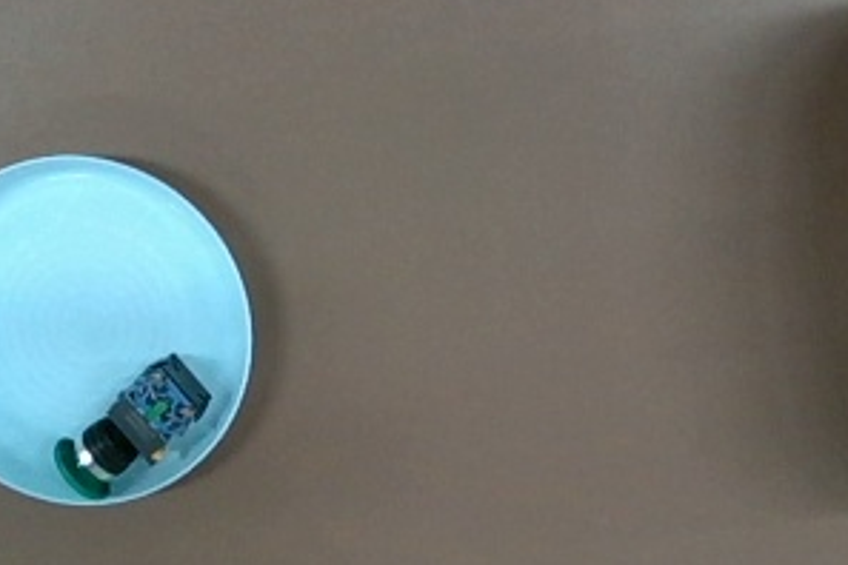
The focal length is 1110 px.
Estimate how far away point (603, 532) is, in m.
0.579
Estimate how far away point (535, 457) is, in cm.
57.8
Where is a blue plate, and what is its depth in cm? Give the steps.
Pixel: (24, 292)
Opposite edges: (79, 155), (79, 503)
Size in pixels = 503 − 155 = 348 px
True size ≈ 18.3 cm
Distance = focal length × true size / size in pixels = 1110 × 18.3 / 348 = 58.4 cm
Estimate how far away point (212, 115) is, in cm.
57.4
